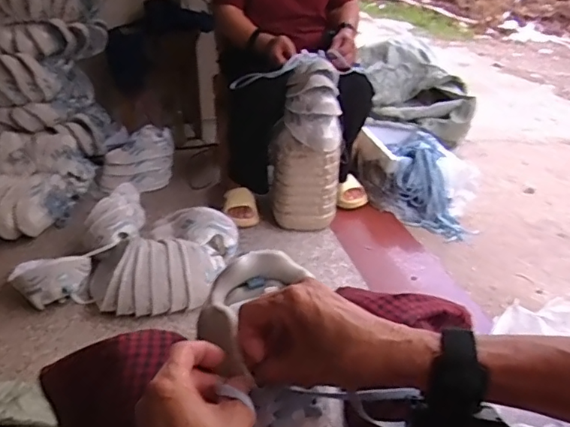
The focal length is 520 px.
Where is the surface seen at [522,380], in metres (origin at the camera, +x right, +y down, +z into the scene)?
(0.157, 0.110, 0.350)

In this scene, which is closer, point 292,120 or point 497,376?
point 497,376

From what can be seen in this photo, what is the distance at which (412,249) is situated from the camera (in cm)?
140.5

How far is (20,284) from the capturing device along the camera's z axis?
3.778 feet

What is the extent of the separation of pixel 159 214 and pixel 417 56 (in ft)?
4.028

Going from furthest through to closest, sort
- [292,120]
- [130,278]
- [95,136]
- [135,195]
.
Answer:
[95,136] > [135,195] > [292,120] > [130,278]

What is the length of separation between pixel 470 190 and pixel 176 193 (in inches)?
36.34

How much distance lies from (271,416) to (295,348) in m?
0.072

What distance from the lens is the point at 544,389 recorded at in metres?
0.345

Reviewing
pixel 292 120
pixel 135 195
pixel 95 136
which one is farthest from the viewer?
pixel 95 136

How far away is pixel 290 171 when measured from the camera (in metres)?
1.367

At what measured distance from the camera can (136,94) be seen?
73.14 inches

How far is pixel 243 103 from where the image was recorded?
1.421 m

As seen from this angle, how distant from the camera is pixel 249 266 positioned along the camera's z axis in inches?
19.79

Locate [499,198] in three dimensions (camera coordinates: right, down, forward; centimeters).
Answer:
(73.2, -5.3, 176.7)

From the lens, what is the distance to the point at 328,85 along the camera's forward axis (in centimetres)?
126.3

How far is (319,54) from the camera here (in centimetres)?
133.4

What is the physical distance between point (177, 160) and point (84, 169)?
35.9cm

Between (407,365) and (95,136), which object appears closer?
(407,365)

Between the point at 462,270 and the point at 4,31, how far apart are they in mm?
1508

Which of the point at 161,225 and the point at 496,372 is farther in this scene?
the point at 161,225

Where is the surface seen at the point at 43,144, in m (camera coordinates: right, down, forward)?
(-0.719, -0.206, 1.521)

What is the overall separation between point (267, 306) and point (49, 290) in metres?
0.910
